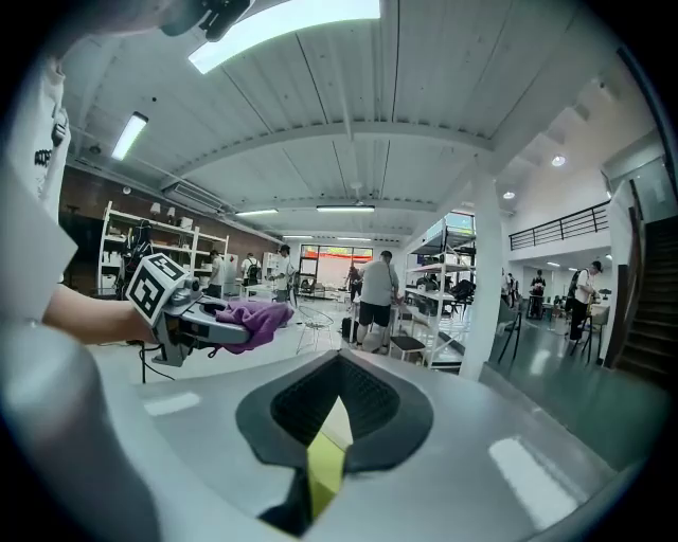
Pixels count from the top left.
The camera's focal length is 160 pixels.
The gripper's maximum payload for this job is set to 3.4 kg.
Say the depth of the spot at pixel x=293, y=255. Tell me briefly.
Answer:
15.7 ft.
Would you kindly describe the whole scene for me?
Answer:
This is a fisheye view of a large, bright indoor workspace with a white ceiling, strip lights and metal shelving. Several people are standing around the room, and a staircase is on the right. In the foreground is a pale, shiny surface, and on the left an arm with a hand-held device carries some soft fabric.
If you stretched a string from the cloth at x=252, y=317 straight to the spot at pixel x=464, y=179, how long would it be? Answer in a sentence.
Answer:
My estimate is 9.2 ft.
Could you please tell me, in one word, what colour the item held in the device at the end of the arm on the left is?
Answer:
Purple
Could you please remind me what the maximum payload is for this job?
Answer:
The maximum payload for this job is 3.4 kg.
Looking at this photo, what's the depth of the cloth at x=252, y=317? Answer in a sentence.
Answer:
Its depth is about 0.7 ft.
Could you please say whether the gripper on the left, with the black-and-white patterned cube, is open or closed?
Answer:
Closed on some fabric
